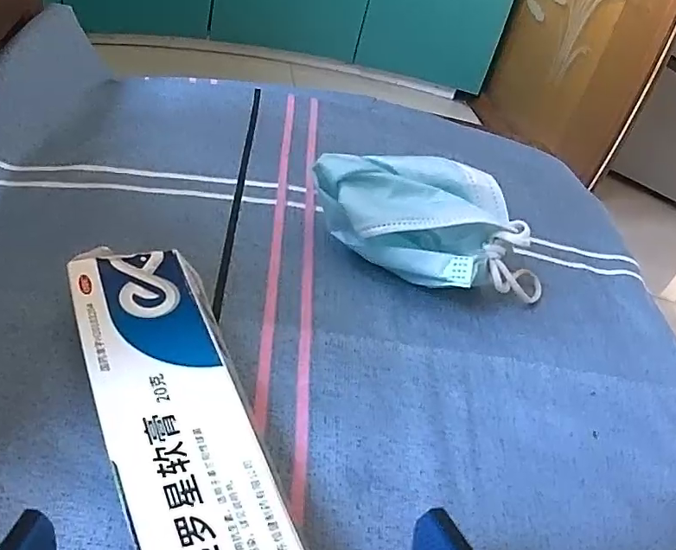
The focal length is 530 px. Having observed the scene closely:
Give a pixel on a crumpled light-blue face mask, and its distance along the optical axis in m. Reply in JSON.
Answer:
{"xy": [414, 227], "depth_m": 0.205}

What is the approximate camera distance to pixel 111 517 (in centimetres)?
12.4

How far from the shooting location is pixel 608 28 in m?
1.059

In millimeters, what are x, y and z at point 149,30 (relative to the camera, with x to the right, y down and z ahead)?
(-499, -734, 1363)

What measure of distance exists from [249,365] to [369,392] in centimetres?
4.2

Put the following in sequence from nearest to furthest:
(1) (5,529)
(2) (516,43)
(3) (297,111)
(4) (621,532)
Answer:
(1) (5,529) → (4) (621,532) → (3) (297,111) → (2) (516,43)

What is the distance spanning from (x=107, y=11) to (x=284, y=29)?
50.7 centimetres

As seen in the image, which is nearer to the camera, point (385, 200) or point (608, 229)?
point (385, 200)

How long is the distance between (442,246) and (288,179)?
0.088 metres

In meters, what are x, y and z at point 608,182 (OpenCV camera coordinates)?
(0.947, -0.353, 1.666)

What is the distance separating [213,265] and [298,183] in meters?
0.074

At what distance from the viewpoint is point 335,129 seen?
0.302 metres

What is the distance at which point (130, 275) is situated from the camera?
0.160m

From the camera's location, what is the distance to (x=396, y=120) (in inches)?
12.93

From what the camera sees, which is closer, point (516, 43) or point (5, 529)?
point (5, 529)

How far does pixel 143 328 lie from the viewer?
146mm

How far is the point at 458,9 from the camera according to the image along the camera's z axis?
143.5cm

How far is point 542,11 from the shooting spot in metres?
1.321
